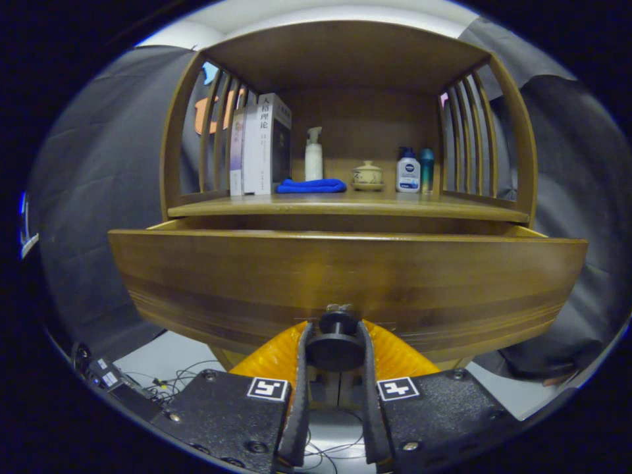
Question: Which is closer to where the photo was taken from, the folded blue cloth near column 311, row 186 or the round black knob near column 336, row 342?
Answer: the round black knob

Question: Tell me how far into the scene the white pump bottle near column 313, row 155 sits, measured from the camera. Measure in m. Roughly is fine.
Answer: 0.51 m

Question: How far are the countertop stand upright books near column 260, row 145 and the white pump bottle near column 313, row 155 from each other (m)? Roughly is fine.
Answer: 0.15 m

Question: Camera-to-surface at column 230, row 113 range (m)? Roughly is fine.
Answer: 0.38 m

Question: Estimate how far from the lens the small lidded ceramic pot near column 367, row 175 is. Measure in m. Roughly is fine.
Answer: 0.47 m

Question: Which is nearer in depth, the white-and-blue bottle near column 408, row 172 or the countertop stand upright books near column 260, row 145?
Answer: the countertop stand upright books

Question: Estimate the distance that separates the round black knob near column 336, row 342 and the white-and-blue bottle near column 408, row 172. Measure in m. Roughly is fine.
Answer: 0.51 m

